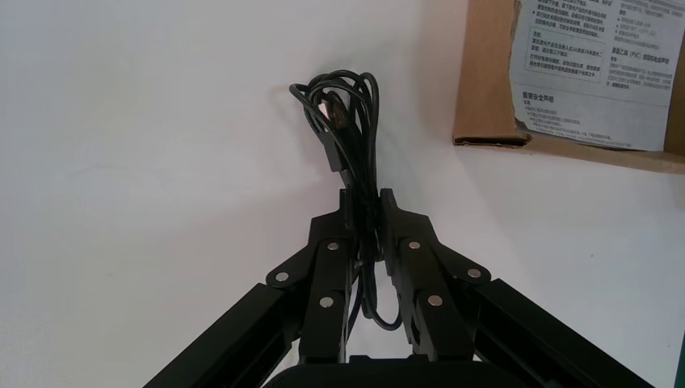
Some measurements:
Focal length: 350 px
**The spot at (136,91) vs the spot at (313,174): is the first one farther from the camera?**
no

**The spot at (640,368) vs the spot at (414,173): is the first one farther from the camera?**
yes

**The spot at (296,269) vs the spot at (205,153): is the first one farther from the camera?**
no

